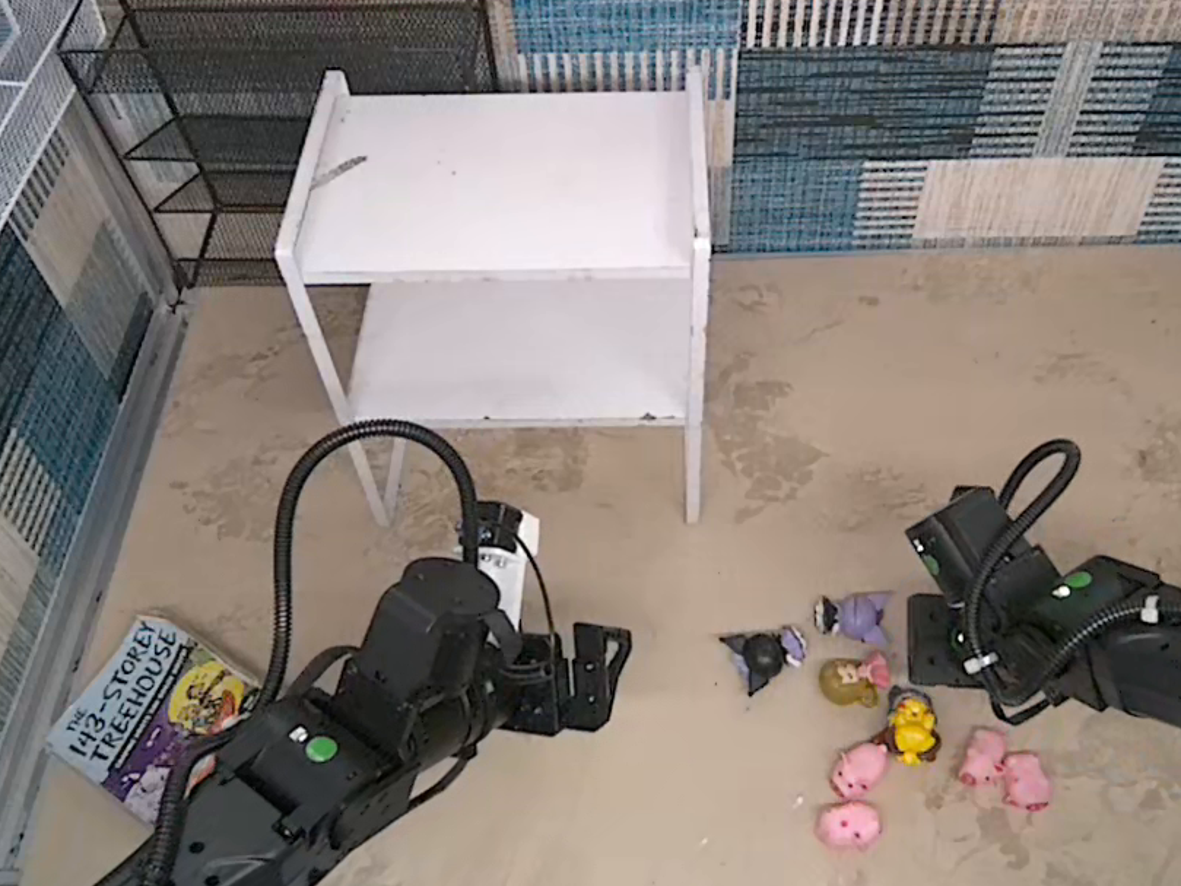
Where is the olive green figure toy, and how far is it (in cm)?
(843, 679), 89.4 cm
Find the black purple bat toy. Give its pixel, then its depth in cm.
(759, 654), 91.7 cm
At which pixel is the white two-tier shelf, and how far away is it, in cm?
(578, 267), 76.5 cm
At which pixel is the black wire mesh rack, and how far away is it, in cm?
(205, 89), 109.7 cm
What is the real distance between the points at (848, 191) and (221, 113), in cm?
66.1
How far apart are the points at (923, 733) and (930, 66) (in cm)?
63.2
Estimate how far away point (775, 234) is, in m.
1.259
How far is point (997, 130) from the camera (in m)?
1.164
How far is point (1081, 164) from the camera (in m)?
1.190
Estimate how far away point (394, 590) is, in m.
0.600
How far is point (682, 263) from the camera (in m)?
0.761
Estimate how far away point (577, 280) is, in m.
0.769
